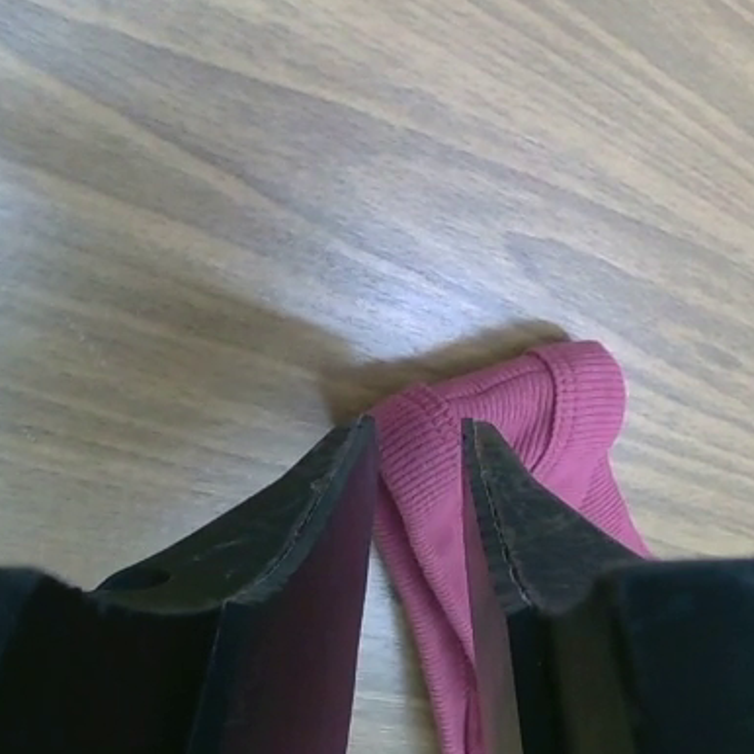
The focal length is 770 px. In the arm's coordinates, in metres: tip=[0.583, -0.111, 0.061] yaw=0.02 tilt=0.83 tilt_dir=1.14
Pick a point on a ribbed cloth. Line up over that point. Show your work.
Ribbed cloth: pixel (551, 399)
Going straight down, the gripper lands at: (373, 406)
Offset right in the picture: about 0.044 m
Offset up in the picture: about -0.002 m
Picture right, in the arm's axes = (cos(yaw), sin(yaw)) = (cos(0.02), sin(0.02)) = (1.000, 0.020)
Picture up, in the arm's axes = (-sin(yaw), cos(yaw)) = (-0.020, 1.000)
Move = offset right * picture right + offset up * picture up = 0.044 * (1.000, 0.020) + (-0.002) * (-0.020, 1.000) = (0.044, -0.001) m
New position = tip + move = (0.583, -0.111) + (0.044, -0.001) = (0.627, -0.112) m
Length of the move = sqrt(0.044^2 + (-0.001)^2) = 0.044 m
Already lined up (within 0.02 m)? 0.044 >= 0.02, so no
